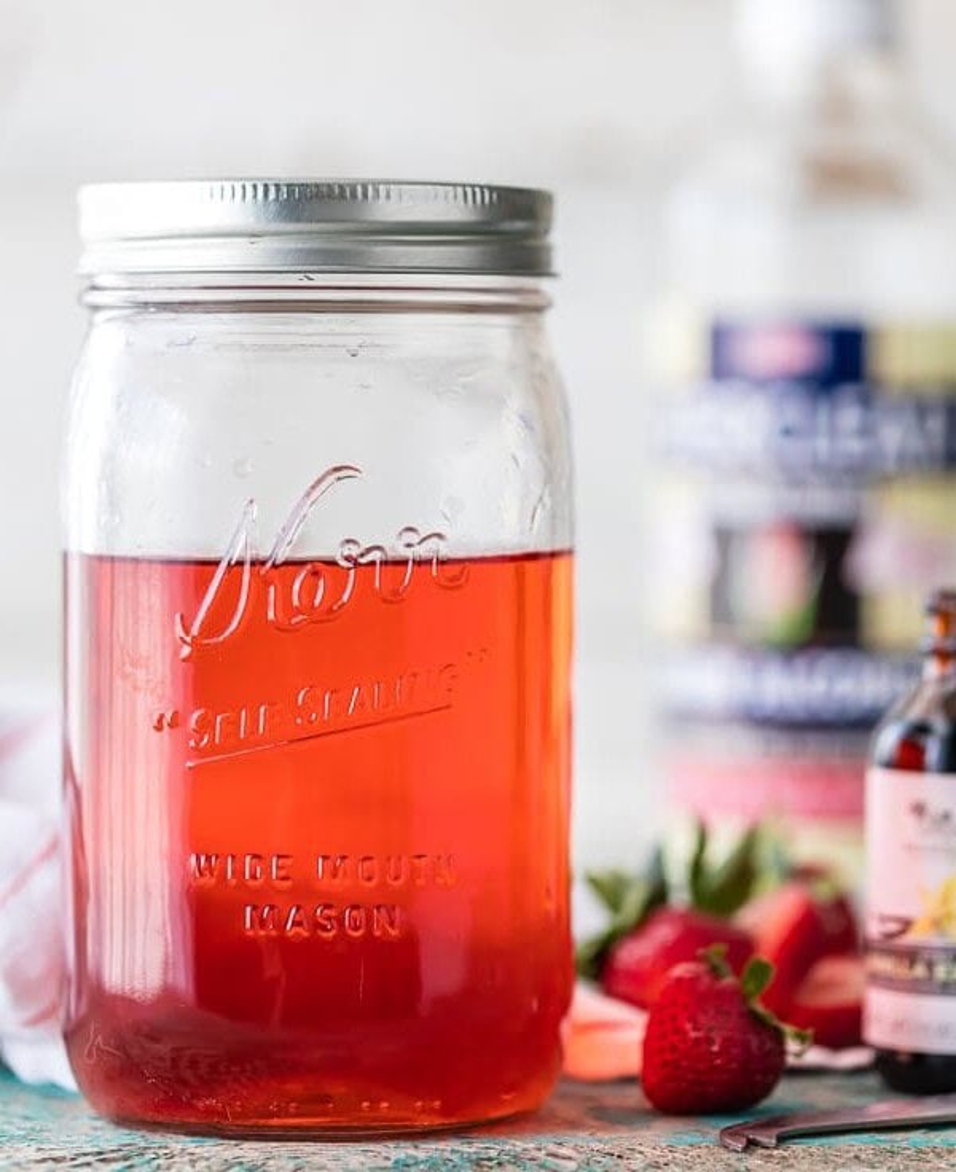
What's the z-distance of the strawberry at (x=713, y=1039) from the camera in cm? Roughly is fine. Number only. 73
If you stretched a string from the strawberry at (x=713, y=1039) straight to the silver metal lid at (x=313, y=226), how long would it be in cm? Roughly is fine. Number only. 17
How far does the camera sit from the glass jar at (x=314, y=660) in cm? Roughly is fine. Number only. 70
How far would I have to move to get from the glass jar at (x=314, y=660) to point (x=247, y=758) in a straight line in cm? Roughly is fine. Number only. 2
